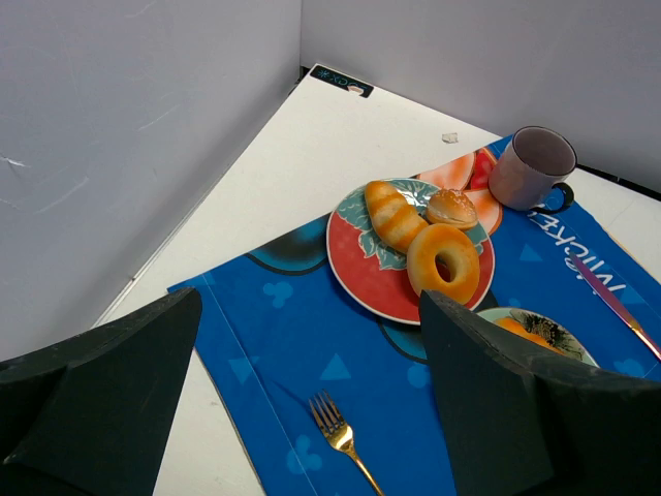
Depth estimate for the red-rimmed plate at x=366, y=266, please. It's 51 cm away.
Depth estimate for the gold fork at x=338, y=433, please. It's 42 cm away.
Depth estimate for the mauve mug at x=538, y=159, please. It's 56 cm away.
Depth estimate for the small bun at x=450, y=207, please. It's 49 cm away.
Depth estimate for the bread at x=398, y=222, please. It's 50 cm away.
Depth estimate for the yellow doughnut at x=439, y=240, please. It's 46 cm away.
